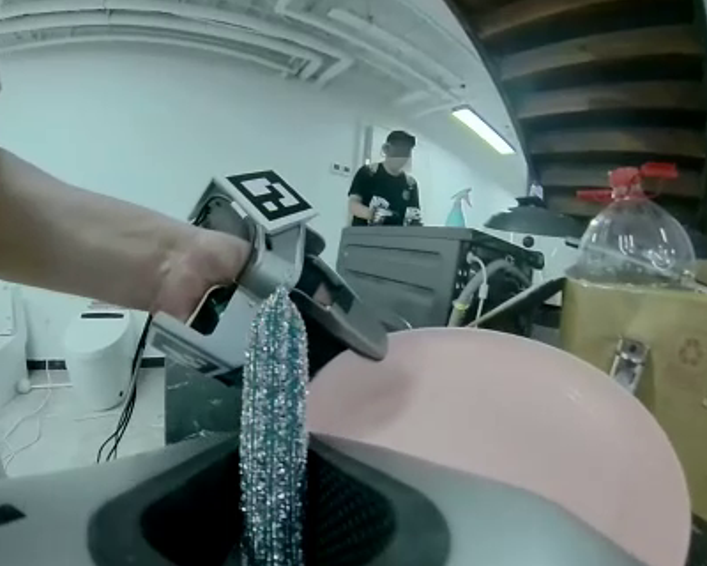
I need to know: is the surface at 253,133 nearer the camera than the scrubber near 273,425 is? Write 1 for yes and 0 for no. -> 0
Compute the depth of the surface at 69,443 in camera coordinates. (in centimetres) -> 73.2 centimetres
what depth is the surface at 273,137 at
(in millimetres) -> 1998 millimetres
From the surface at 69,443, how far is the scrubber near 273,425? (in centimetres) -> 172.1 centimetres
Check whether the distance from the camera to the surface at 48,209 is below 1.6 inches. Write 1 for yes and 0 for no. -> 0
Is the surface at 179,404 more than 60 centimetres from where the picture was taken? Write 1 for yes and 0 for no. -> 0
